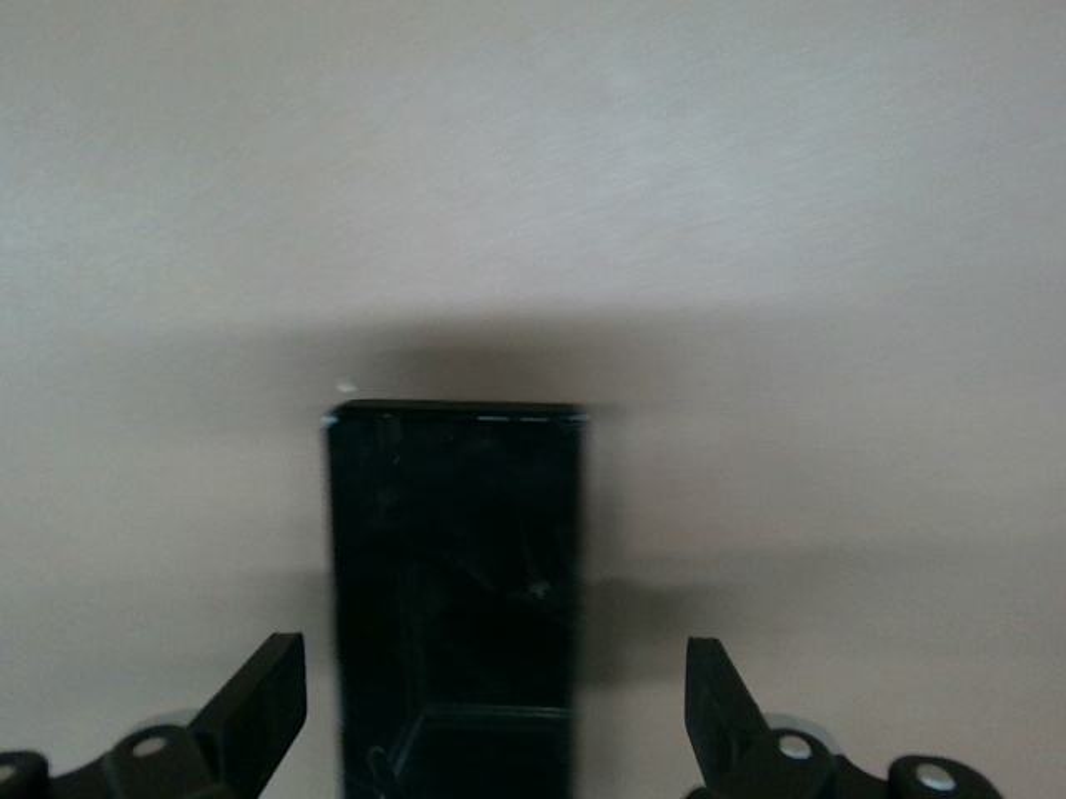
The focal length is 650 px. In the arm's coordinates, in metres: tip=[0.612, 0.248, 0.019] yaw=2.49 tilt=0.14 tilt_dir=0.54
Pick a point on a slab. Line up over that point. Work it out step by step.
Slab: at (458, 533)
Where the gripper would land: (501, 629)
Gap right in the picture ≈ -0.011 m
Gap up in the picture ≈ 0.027 m
Picture right, in the arm's axes = (cos(yaw), sin(yaw)) = (cos(2.49), sin(2.49)) = (-0.795, 0.606)
Picture up, in the arm's axes = (-sin(yaw), cos(yaw)) = (-0.606, -0.795)
Move = gap right × picture right + gap up × picture up = -0.011 × (-0.795, 0.606) + 0.027 × (-0.606, -0.795) = (-0.008, -0.028) m
Target = tip + move = (0.612, 0.248) + (-0.008, -0.028) = (0.604, 0.220) m
Distance to move = √((-0.008)² + (-0.028)²) = 0.029 m
Lined up already (within 0.02 m)? 0.029 ≥ 0.02, so no
